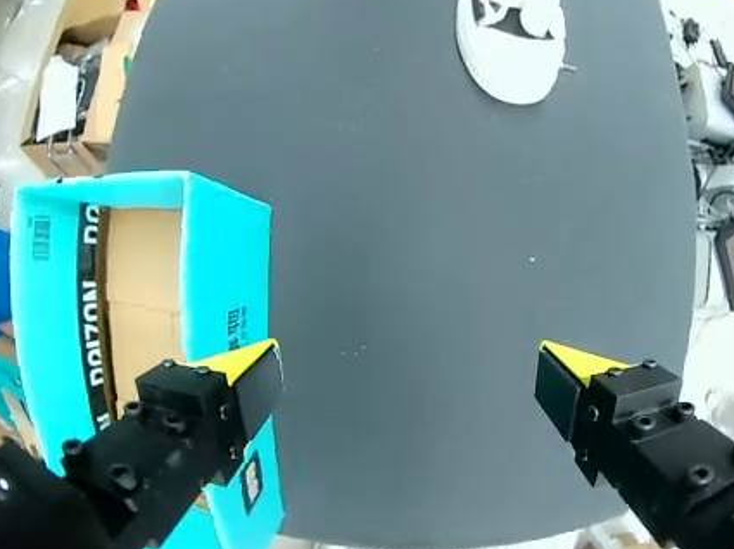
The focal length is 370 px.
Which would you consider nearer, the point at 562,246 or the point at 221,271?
the point at 221,271

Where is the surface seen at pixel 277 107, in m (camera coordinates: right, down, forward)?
(-0.091, -0.157, 0.320)

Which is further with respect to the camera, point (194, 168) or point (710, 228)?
point (710, 228)

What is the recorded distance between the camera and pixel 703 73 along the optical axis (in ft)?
2.08

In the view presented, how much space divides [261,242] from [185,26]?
289 millimetres

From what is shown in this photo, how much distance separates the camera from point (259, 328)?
31.2 centimetres

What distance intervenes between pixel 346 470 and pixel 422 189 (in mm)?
292

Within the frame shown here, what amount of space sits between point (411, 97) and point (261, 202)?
6.63 inches

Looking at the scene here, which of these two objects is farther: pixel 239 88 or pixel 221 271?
pixel 239 88

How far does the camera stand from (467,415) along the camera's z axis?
1.074 ft

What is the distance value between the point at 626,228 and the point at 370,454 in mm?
345

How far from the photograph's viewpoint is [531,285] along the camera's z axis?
0.31 m

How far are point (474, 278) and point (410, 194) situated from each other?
0.10m

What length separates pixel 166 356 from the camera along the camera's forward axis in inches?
13.44

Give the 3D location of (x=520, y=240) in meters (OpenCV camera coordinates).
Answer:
(0.139, -0.028, 0.311)

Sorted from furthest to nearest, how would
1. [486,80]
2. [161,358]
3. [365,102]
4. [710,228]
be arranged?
[710,228], [161,358], [365,102], [486,80]

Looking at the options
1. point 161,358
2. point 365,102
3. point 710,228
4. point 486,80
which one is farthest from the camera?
point 710,228

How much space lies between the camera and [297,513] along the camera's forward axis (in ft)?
1.15

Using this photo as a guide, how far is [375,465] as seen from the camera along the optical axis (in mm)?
338

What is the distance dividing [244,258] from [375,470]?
0.24 metres

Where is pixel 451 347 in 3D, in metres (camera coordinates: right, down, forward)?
(0.075, 0.068, 0.323)

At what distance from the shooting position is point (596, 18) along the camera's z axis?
0.921 feet

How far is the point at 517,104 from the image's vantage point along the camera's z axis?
30.0cm
